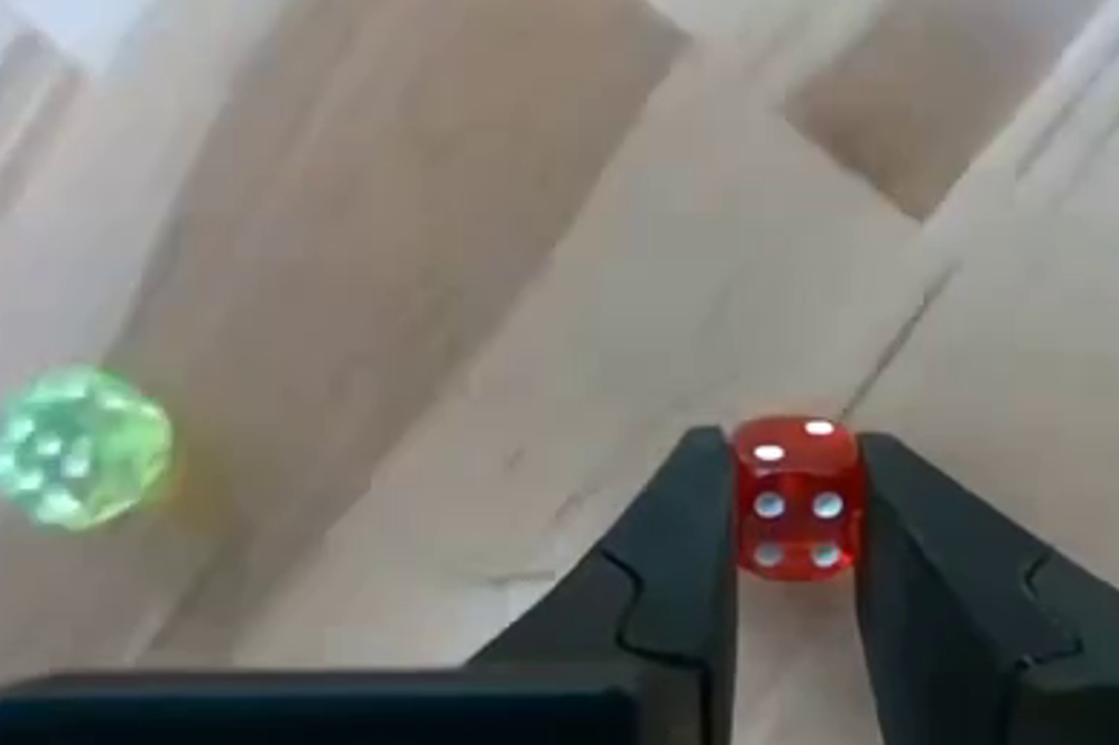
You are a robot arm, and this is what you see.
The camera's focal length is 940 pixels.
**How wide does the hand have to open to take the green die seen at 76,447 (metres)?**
A gripper closing on the green die seen at 76,447 needs an opening of about 0.021 metres.

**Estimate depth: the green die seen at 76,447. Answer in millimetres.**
The distance from the camera to the green die seen at 76,447 is 115 millimetres.

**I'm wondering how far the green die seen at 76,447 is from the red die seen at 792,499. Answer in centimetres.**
Between the red die seen at 792,499 and the green die seen at 76,447, the distance is 8.9 centimetres.

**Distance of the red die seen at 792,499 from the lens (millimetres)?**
The depth of the red die seen at 792,499 is 95 millimetres.

